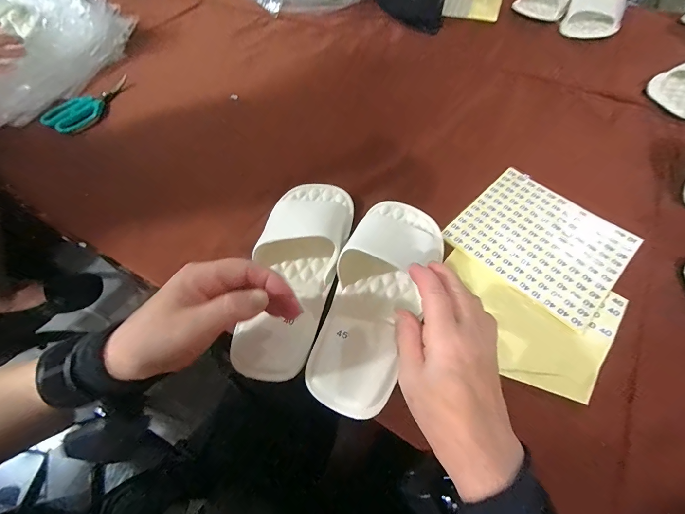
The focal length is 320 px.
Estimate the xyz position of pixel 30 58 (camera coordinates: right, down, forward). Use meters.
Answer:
(-0.564, -0.358, 0.571)

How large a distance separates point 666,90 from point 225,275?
70.5 cm

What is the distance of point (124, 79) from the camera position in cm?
57.5

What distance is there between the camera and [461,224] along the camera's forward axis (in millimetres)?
381

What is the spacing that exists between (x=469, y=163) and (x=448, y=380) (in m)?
0.34

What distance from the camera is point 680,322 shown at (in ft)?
1.01

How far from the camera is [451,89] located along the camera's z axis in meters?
0.54

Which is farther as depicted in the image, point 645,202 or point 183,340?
point 645,202

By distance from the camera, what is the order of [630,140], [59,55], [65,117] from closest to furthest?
[630,140]
[65,117]
[59,55]

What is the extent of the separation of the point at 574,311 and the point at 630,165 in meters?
0.27

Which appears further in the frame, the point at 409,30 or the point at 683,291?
the point at 409,30

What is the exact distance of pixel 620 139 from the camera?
45.6 cm

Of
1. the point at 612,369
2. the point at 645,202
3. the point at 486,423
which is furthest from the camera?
the point at 645,202

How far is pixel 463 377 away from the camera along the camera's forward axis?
0.664 ft

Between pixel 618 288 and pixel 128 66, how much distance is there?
85.2cm

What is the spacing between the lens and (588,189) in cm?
41.6

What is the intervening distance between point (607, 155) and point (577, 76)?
200 millimetres

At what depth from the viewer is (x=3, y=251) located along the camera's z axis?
0.53m

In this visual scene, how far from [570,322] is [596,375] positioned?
0.05 m

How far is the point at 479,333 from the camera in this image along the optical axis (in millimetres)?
229

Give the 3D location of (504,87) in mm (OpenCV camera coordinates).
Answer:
(274, -287, 535)

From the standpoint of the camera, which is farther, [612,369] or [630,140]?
[630,140]

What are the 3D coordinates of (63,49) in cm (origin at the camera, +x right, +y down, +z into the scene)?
(-51.7, -38.5, 58.6)
